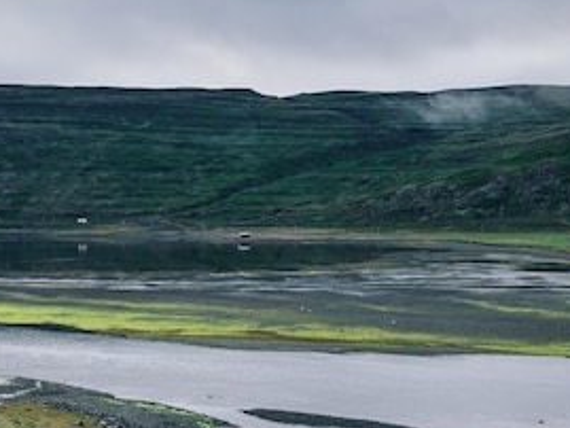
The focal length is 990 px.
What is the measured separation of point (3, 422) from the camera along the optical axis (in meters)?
49.5

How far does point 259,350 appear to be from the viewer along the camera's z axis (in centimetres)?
7919

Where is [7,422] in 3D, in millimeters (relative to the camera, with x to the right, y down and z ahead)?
(-14277, 10755, 49763)

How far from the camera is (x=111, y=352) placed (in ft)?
258

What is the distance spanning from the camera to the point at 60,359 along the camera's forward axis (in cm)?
7596

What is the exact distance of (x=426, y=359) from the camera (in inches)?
2987

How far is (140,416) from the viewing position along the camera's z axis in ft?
181

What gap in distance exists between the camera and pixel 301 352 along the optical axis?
77.9 metres

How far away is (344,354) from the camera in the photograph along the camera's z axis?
253 ft

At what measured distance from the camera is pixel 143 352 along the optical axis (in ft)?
259
